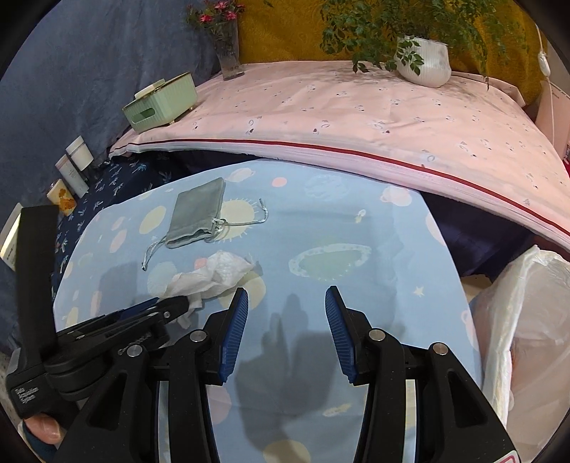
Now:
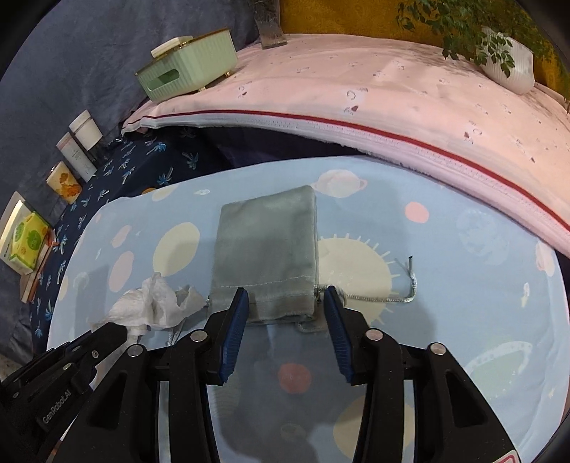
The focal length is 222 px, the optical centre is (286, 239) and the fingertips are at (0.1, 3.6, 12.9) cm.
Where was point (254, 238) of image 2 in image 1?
[192, 206]
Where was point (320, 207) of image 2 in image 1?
[227, 188]
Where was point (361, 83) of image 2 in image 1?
[266, 112]
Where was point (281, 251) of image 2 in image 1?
[202, 209]
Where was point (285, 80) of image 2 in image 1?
[221, 116]
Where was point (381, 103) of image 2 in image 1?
[265, 125]
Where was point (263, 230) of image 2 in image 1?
[197, 202]
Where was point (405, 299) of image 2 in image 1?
[260, 221]
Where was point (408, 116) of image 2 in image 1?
[279, 129]
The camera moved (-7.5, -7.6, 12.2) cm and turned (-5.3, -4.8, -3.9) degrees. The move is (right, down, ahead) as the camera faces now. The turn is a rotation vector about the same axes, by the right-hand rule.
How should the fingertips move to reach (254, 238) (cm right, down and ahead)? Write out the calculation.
Same point in image 1: (192, 206)
Lens distortion: too large to triangulate
Depth: about 15.1 cm
Right of the camera = (x - centre x) * depth / focal length = (254 - 286) * 15.1 / 222 = -2.2 cm
Down from the camera = (y - centre y) * depth / focal length = (238 - 239) * 15.1 / 222 = -0.1 cm
Offset = (right, down, depth) - fingertips = (-2.2, -0.1, 15.1) - (0.1, 3.6, 12.9) = (-2.3, -3.7, 2.2) cm
Between the fingers? no
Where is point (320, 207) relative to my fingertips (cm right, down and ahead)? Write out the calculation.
Same point in image 1: (227, 188)
Lens distortion: too large to triangulate
Depth: about 16.0 cm
Right of the camera = (x - centre x) * depth / focal length = (320 - 286) * 16.0 / 222 = 2.5 cm
Down from the camera = (y - centre y) * depth / focal length = (207 - 239) * 16.0 / 222 = -2.3 cm
Offset = (right, down, depth) - fingertips = (2.5, -2.3, 16.0) - (0.1, 3.6, 12.9) = (2.4, -5.9, 3.1) cm
Between the fingers? no
